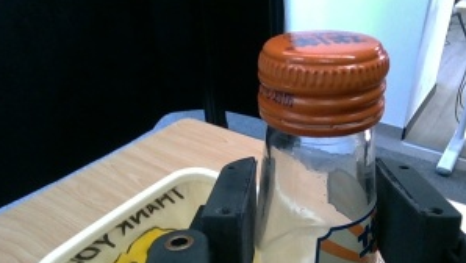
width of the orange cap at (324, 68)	2.6 centimetres
